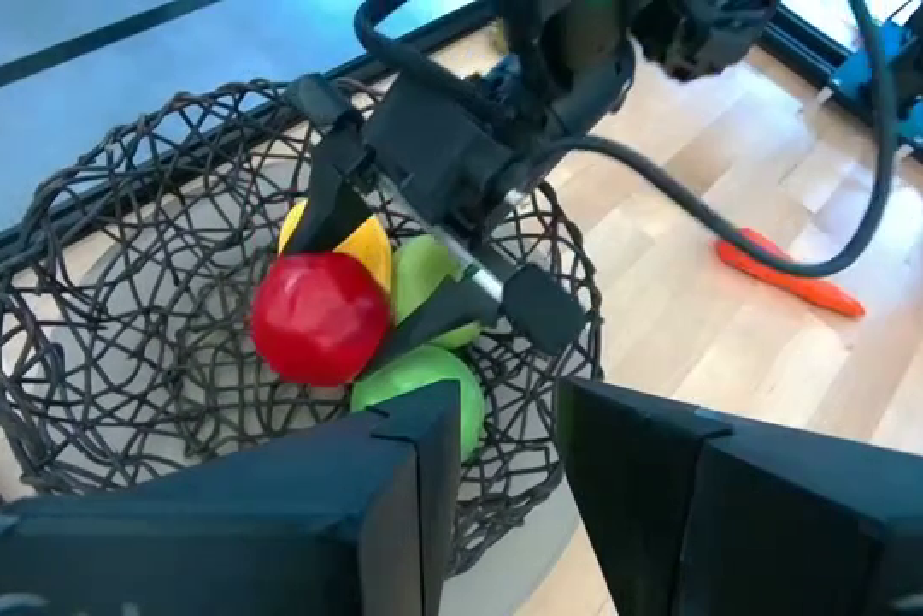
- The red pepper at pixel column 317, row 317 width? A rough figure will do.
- 65 mm
